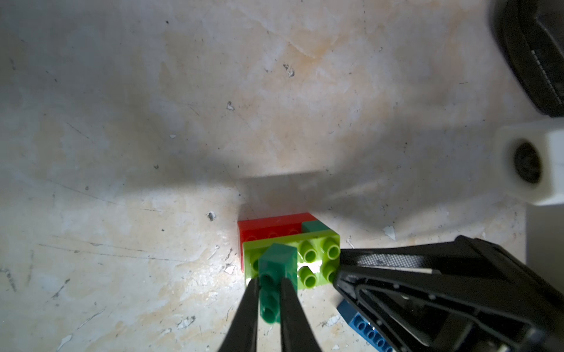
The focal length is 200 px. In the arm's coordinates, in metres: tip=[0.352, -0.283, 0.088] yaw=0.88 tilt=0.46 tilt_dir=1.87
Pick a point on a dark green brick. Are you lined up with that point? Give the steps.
Dark green brick: pixel (277, 258)
Going straight down, the gripper lands at: (262, 262)
Gap right in the picture: about 0.003 m
Gap up in the picture: about 0.014 m
Picture right, in the arm's axes = (cos(yaw), sin(yaw)) = (cos(0.88), sin(0.88)) = (0.637, 0.771)
Picture up, in the arm's axes = (-sin(yaw), cos(yaw)) = (-0.771, 0.637)
Move = gap right * picture right + gap up * picture up = 0.003 * (0.637, 0.771) + 0.014 * (-0.771, 0.637) = (-0.009, 0.011) m
Target = tip + move = (0.352, -0.283) + (-0.009, 0.011) = (0.343, -0.272) m
Distance to move = sqrt((-0.009)^2 + 0.011^2) = 0.014 m
Lined up (within 0.02 m)? 0.014 < 0.02, so yes
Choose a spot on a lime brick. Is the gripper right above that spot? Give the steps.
Lime brick: pixel (317, 255)
Going straight down, the gripper lands at: (262, 262)
Gap right in the picture: about 0.036 m
Gap up in the picture: about 0.001 m
Picture right, in the arm's axes = (cos(yaw), sin(yaw)) = (cos(0.88), sin(0.88)) = (0.637, 0.771)
Picture up, in the arm's axes = (-sin(yaw), cos(yaw)) = (-0.771, 0.637)
Move = gap right * picture right + gap up * picture up = 0.036 * (0.637, 0.771) + 0.001 * (-0.771, 0.637) = (0.022, 0.028) m
Target = tip + move = (0.352, -0.283) + (0.022, 0.028) = (0.374, -0.255) m
Distance to move = sqrt(0.022^2 + 0.028^2) = 0.036 m
Lined up (within 0.02 m)? 0.036 >= 0.02, so no
